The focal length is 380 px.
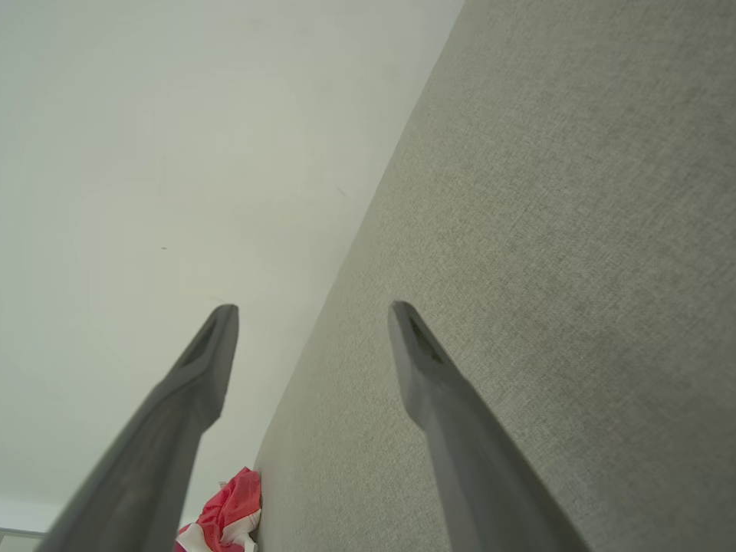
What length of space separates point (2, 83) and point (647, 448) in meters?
0.738

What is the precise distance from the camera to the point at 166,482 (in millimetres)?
60

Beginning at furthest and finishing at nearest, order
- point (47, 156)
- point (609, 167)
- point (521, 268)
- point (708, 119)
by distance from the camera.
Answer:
point (47, 156) → point (521, 268) → point (609, 167) → point (708, 119)

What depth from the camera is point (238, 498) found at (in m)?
0.502

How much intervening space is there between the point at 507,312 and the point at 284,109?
1.516 feet

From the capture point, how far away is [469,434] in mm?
70

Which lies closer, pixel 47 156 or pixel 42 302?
pixel 47 156

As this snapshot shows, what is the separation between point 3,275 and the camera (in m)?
0.587

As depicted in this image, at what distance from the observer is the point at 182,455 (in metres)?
0.068

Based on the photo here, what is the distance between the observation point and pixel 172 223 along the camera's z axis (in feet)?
1.932

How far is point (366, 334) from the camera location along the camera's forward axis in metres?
0.321

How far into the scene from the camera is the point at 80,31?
44.4 centimetres

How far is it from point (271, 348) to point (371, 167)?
1.354ft

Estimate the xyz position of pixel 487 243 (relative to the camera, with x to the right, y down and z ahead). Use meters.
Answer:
(0.066, -0.018, 0.216)

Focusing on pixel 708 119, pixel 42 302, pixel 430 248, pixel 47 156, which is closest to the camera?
pixel 708 119

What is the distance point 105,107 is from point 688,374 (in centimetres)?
64.7

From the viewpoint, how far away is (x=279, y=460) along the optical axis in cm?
47.1

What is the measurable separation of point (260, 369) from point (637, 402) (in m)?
0.746

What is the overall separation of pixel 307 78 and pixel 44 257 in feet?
1.744

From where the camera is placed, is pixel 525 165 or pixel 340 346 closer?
pixel 525 165

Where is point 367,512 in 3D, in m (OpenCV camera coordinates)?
(0.001, 0.167, 0.251)

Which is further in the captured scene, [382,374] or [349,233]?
[349,233]

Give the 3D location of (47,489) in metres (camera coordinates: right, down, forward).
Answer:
(-0.927, 0.619, 0.924)
